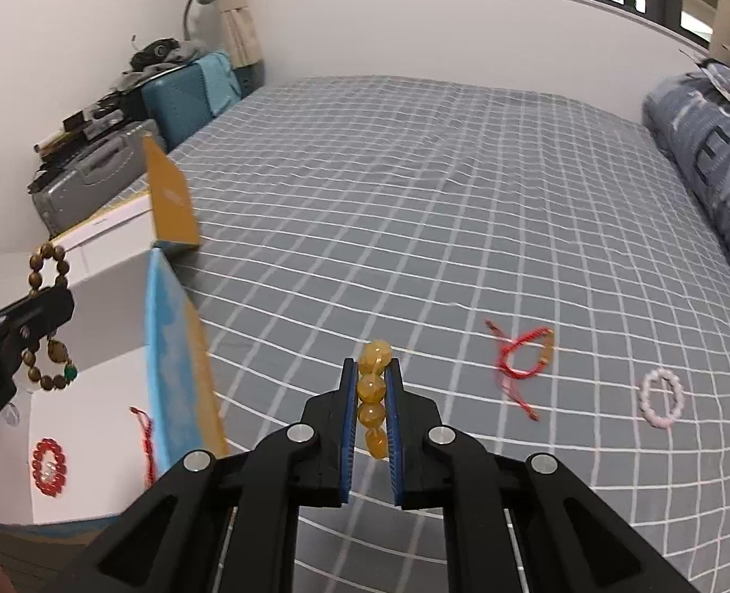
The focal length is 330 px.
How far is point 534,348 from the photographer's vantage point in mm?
308

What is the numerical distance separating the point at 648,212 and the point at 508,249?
15.92 inches

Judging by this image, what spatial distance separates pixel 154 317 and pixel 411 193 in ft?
1.480

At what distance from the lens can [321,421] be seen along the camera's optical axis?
0.082m

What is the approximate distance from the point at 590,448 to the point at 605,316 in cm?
17.8

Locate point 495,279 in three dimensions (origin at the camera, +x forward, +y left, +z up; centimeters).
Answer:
(38.7, -16.1, 2.0)

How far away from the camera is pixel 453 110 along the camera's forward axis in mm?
798

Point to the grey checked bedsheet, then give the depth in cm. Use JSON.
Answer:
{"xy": [420, 208], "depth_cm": 50.9}

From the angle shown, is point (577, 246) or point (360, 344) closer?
point (360, 344)

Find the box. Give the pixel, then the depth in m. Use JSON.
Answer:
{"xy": [107, 288], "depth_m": 0.266}

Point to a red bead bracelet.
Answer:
(48, 465)

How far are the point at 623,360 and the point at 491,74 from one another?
973 millimetres

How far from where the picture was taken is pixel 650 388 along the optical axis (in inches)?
9.78

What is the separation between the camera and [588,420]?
24.4cm

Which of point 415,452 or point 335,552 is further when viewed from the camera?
point 335,552

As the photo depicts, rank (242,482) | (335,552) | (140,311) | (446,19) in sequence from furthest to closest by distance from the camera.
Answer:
(446,19), (140,311), (335,552), (242,482)

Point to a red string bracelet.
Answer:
(520, 355)

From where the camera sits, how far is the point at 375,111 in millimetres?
821

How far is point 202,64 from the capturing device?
2.771 ft

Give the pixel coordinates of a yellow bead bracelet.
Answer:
(374, 396)

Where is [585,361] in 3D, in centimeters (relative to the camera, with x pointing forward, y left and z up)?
(28.9, -23.1, -7.0)

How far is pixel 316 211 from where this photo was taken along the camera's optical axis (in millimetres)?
519

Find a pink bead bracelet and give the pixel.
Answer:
[662,398]
